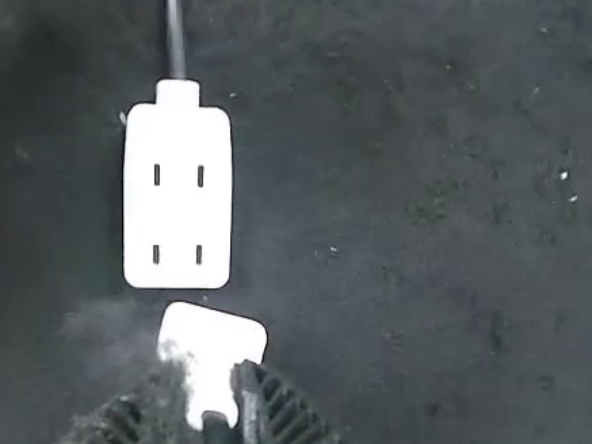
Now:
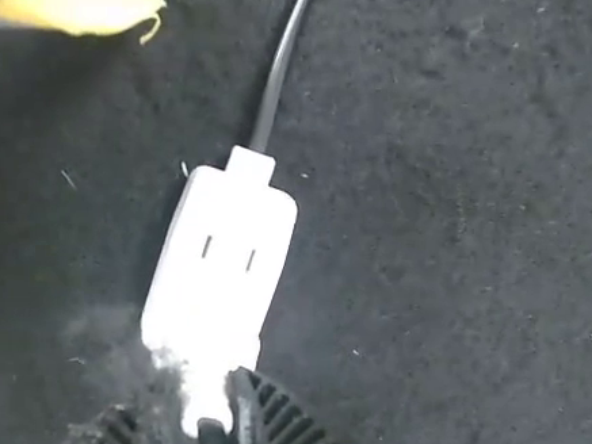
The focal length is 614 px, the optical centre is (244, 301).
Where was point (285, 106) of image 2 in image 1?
[193, 34]
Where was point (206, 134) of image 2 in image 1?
[132, 79]
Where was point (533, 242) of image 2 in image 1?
[470, 99]
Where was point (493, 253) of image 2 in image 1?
[436, 120]
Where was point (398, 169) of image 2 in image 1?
[318, 63]
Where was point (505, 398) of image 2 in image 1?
[496, 260]
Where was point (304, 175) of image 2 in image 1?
[232, 94]
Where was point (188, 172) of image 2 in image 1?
[126, 117]
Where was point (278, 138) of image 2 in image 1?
[196, 64]
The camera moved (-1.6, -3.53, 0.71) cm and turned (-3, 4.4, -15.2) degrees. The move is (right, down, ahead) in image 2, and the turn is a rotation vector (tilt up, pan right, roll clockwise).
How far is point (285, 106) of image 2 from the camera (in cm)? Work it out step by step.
In image 1: (193, 34)
Lens distortion: small
With the camera's turn undone = (193, 34) rotated by (3, -4.4, 15.2) degrees = (222, -17)
Disparity in y = -17 - 106 = -123 px
Pixels from centre = -17 - 301 = -318 px
Depth = (focal length * move down - pixels from centre * move ahead) / disparity = (614 * (-3.53) - (-318) * 0.71) / (-123) = (-2167.42 - (-225.78)) / (-123) = -1941.64 / (-123) = 15.8 cm
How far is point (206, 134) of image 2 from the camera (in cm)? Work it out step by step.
In image 1: (132, 79)
Lens distortion: small
With the camera's turn undone = (132, 79) rotated by (3, -4.4, 15.2) degrees = (149, 10)
Disparity in y = 10 - 134 = -124 px
Pixels from centre = 10 - 301 = -291 px
Depth = (focal length * move down - pixels from centre * move ahead) / disparity = (614 * (-3.53) - (-291) * 0.71) / (-124) = (-2167.42 - (-206.61)) / (-124) = -1960.81 / (-124) = 15.8 cm
